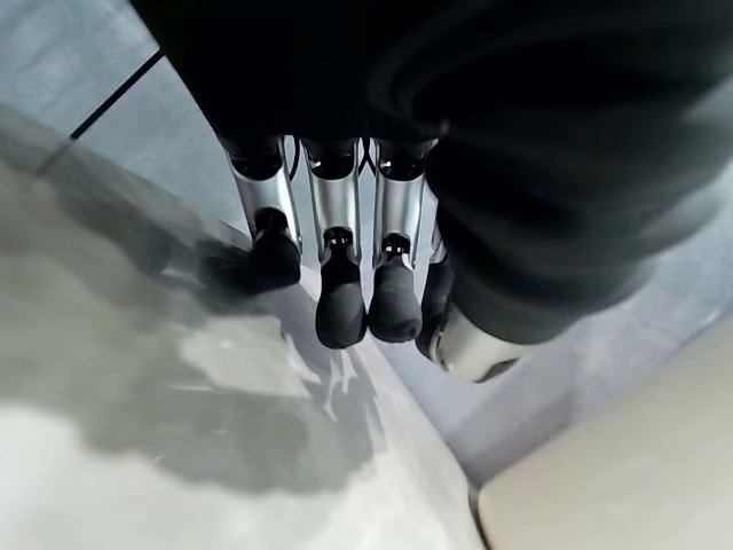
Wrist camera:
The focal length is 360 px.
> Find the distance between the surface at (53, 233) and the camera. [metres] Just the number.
0.051
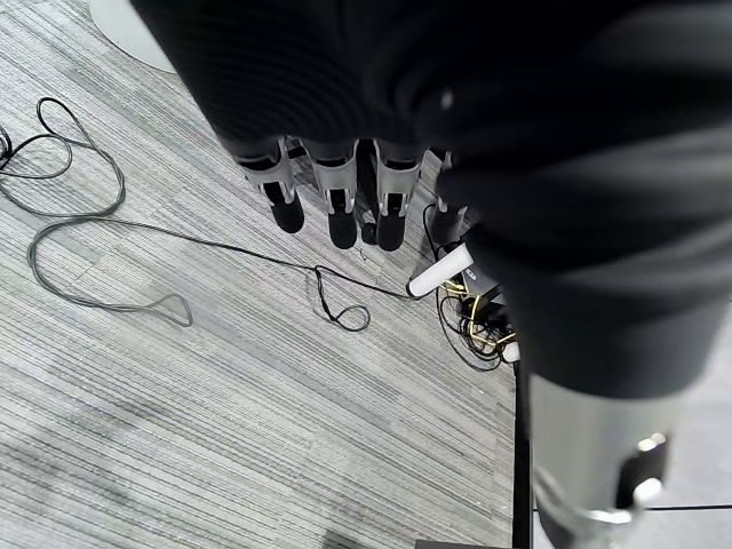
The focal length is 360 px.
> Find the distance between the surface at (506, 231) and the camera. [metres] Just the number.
0.062
